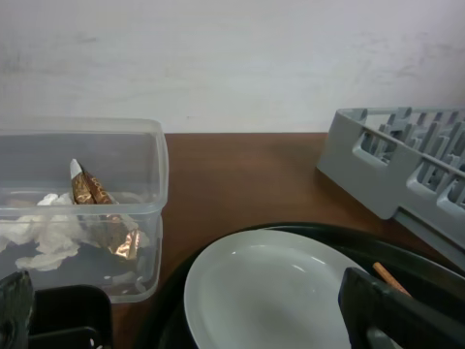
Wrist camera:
What's the fingertip-to-target distance if the target is the round tray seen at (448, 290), in cm?
About 35 centimeters from the round tray.
